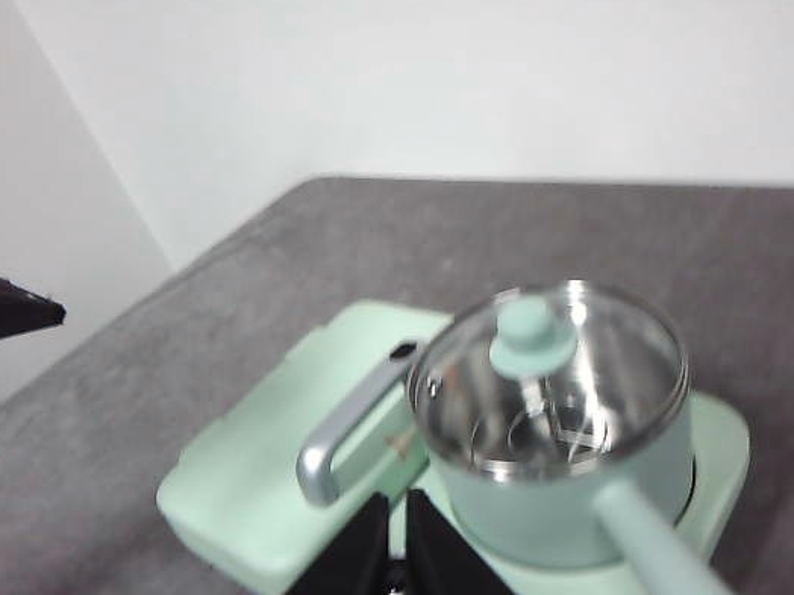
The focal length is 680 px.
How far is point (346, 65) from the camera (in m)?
0.961
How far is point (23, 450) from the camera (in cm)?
76.3
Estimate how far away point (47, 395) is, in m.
0.840
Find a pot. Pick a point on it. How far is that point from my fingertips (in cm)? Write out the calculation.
Where the fingertips would meet: pixel (399, 514), depth ≈ 12.3 cm
Pot: pixel (549, 397), depth ≈ 41.3 cm
Ahead = object depth − fingertip depth = 41.3 − 12.3 = 29.0 cm
Right of the fingertips ≈ 9.3 cm
Down from the fingertips ≈ -0.1 cm
Distance = √(ahead² + right² + down²) = √(29.0² + 9.3² + (-0.1)²) = 30.5 cm
